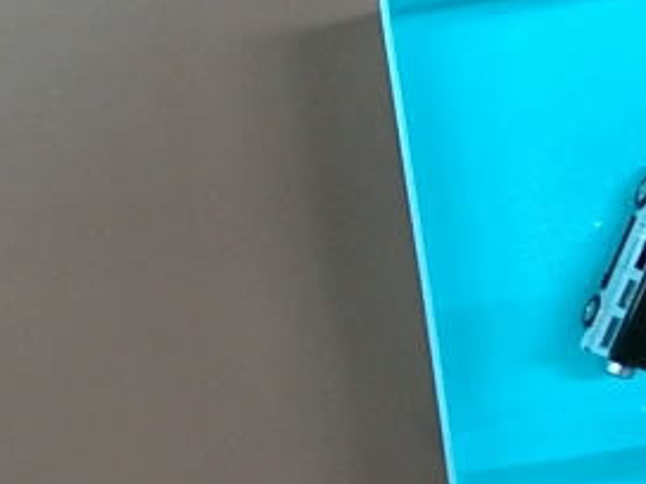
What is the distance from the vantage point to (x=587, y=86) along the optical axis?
56.9 cm

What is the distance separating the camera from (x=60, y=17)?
1.824 ft

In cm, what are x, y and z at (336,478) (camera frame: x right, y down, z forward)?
(0.9, 15.8, 60.2)

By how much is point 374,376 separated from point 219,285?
11.5 cm

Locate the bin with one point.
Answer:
(431, 269)

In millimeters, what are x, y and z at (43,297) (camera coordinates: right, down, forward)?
(-178, 36, 580)

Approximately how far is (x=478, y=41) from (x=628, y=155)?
0.383 ft

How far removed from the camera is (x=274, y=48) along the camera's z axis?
561 mm

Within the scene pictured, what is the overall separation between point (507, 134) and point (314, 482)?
0.257 m

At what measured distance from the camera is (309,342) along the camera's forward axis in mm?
588

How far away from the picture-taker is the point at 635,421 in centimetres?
60.1

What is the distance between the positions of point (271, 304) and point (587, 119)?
0.739 feet

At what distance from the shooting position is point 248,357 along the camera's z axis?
0.588m

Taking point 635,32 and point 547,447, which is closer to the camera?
point 635,32

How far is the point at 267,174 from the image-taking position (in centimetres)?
57.2

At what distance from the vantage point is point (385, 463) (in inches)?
23.67
